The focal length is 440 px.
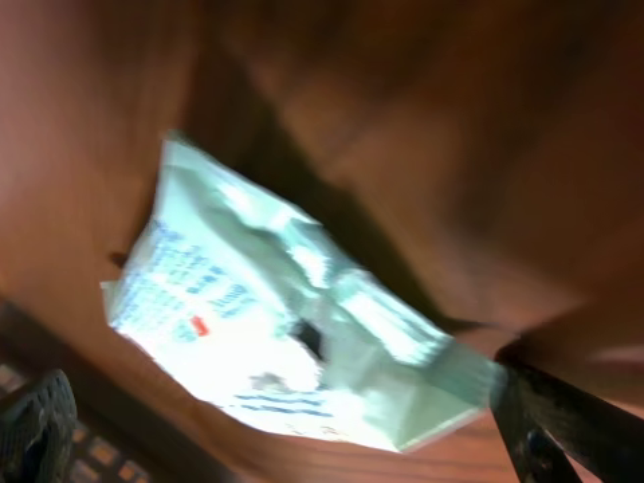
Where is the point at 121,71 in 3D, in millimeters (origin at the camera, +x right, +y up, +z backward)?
(-42, 36, -87)

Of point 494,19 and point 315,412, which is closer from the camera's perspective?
point 494,19

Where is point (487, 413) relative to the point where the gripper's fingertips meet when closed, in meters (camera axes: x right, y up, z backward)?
(0.050, -0.009, -0.018)

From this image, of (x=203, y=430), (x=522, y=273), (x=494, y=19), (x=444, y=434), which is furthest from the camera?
(x=203, y=430)

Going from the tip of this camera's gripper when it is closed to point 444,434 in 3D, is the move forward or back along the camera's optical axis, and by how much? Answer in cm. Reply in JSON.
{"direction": "forward", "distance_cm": 3.7}

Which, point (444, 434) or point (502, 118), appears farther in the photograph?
point (444, 434)

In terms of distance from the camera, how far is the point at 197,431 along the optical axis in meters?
0.335

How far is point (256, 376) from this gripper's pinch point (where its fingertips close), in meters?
0.014

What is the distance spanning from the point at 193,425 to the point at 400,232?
0.301 m

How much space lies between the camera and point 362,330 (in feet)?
0.292

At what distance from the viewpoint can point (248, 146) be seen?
0.086 meters

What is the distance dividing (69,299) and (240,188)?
0.218 m

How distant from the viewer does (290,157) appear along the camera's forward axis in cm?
8.2

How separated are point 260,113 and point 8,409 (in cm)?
6.8

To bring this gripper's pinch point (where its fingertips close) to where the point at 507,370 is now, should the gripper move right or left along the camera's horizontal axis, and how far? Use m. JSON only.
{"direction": "right", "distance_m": 0.048}

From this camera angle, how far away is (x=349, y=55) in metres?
0.063

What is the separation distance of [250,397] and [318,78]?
3.43 inches

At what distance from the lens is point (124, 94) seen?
0.092 m

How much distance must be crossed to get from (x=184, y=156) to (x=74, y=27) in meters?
0.039

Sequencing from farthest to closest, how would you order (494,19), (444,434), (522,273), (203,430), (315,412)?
(203,430) → (444,434) → (315,412) → (522,273) → (494,19)

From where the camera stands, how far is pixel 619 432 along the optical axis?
6.7 cm

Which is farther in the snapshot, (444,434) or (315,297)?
(444,434)

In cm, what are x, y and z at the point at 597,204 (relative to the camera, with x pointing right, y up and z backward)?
(3.7, 0.5, -6.2)

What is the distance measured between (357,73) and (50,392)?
8.0 cm

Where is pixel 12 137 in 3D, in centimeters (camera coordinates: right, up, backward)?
(-10.2, 3.4, -13.3)

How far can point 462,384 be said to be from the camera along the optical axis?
0.307ft

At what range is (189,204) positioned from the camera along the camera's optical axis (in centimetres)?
8.0
